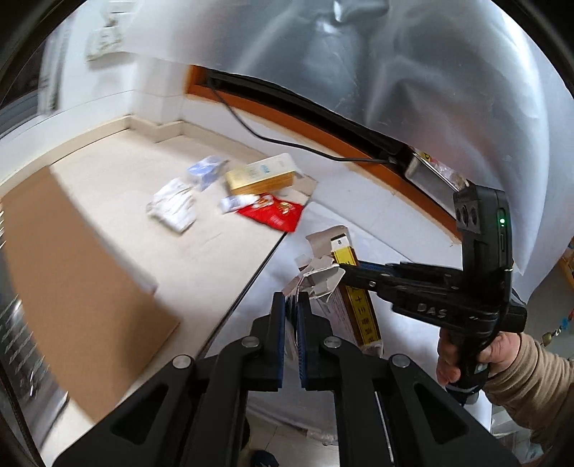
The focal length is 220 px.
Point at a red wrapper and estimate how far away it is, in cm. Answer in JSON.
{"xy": [280, 214], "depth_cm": 36.5}
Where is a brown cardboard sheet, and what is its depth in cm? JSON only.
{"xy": [116, 341], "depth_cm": 15.4}
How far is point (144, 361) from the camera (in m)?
0.158
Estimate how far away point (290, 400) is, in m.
0.190
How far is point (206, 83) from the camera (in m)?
0.402
